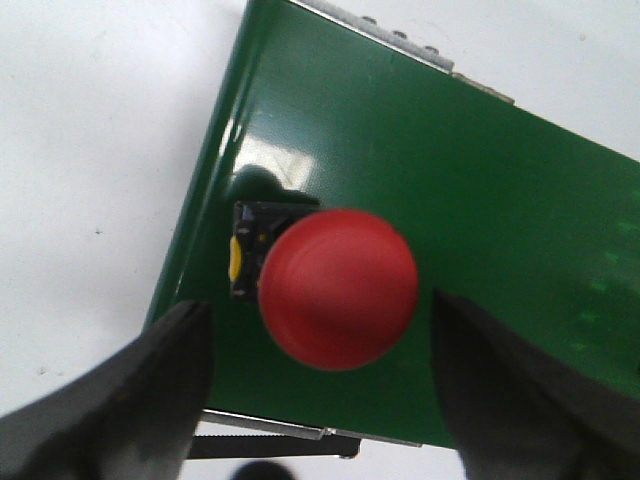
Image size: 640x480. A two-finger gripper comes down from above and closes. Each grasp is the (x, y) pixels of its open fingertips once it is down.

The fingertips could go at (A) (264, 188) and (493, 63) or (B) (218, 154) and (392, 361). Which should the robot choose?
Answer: B

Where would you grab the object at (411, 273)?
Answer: [[236, 338], [391, 189]]

